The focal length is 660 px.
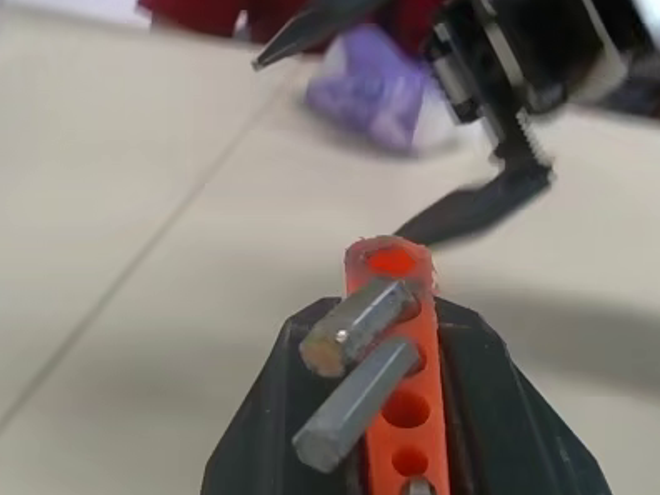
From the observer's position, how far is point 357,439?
60mm

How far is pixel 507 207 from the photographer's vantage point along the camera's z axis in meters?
0.225

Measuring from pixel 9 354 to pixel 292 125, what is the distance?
30.2 centimetres

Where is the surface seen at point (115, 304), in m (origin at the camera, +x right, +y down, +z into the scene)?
(-0.104, 0.028, 0.315)

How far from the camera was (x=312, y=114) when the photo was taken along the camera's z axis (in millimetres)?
547

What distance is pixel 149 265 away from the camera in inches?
13.58

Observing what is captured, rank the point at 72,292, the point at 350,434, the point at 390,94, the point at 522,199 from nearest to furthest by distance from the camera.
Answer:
the point at 350,434
the point at 522,199
the point at 72,292
the point at 390,94

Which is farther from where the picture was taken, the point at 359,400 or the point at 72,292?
the point at 72,292

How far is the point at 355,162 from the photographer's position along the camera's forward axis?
48.2 cm

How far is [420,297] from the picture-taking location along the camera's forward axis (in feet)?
0.235

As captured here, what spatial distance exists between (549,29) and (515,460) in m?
0.183

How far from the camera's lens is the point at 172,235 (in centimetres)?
37.3

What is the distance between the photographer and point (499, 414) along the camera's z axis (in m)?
0.067

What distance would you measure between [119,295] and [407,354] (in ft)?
0.916

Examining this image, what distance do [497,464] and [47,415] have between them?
0.768ft

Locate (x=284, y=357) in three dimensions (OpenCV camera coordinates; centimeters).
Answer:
(-0.5, 1.3, 7.4)

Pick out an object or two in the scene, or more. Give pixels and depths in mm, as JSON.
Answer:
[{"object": "holder", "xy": [404, 399], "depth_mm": 67}]

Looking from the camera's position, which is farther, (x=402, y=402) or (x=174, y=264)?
(x=174, y=264)
